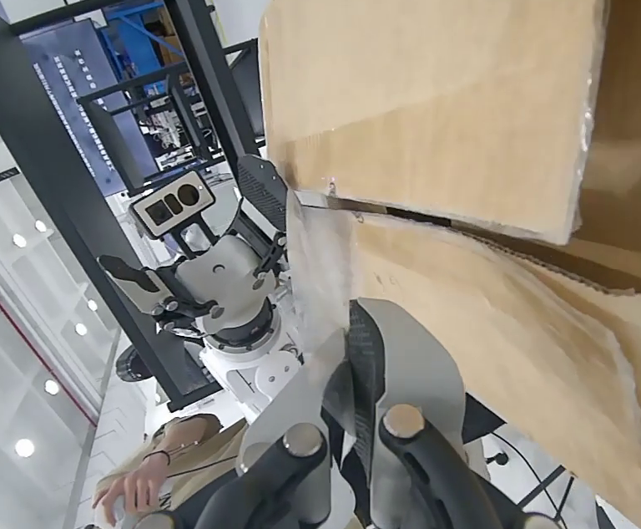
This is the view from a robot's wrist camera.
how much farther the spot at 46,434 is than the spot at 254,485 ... 426.4 cm
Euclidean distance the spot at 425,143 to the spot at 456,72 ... 2.4 cm
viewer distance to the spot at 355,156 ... 17.8 cm
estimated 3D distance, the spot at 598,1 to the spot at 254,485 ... 10.2 cm
